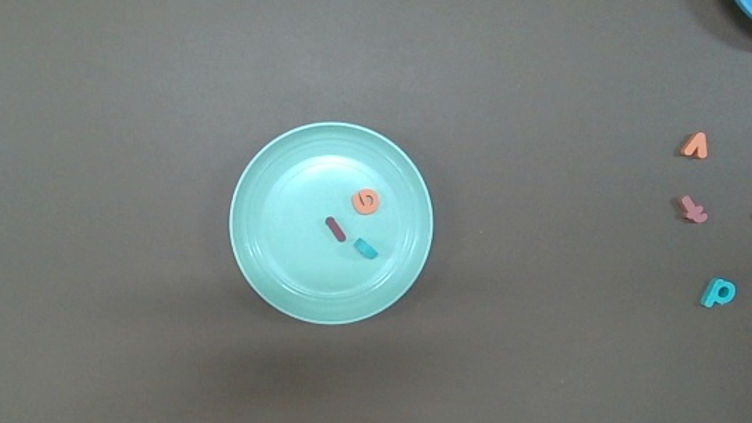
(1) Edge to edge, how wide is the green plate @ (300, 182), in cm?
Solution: 19.7
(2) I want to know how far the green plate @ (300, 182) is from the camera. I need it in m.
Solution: 0.539
